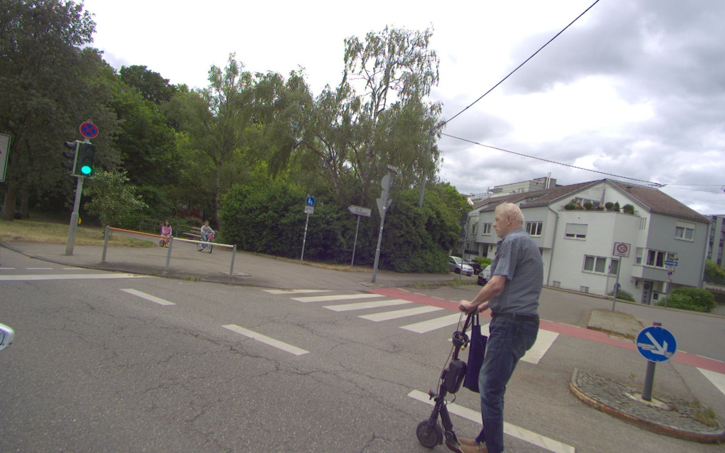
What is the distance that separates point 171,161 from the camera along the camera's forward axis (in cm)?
3181

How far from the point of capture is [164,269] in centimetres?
992

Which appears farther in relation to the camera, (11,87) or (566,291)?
(11,87)

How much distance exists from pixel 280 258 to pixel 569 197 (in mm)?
30725

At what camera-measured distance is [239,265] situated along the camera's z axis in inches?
519

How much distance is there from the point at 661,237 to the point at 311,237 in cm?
3106

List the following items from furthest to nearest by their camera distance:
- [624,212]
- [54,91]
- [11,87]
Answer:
[624,212] > [54,91] > [11,87]

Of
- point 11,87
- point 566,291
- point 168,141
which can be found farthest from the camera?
point 168,141

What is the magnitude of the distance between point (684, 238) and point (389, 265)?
94.3ft

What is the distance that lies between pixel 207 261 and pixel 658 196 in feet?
134

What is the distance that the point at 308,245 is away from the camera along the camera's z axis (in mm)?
18310

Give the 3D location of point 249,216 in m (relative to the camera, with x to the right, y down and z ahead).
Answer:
(-6.14, -1.06, 19.83)

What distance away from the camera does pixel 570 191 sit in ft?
126

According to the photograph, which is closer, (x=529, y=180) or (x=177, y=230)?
(x=177, y=230)

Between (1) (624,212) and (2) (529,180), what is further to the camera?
(2) (529,180)

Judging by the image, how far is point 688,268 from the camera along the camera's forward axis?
32272 mm

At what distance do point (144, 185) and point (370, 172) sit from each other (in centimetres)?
1870

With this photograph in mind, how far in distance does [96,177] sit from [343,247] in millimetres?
10840

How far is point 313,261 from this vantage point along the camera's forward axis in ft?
61.4

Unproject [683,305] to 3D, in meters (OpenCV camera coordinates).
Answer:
(24.25, 5.01, 28.29)

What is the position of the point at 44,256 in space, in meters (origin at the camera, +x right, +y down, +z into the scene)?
(-8.51, 0.50, 9.92)

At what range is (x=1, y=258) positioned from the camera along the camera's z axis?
8965mm

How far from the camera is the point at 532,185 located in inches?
2490
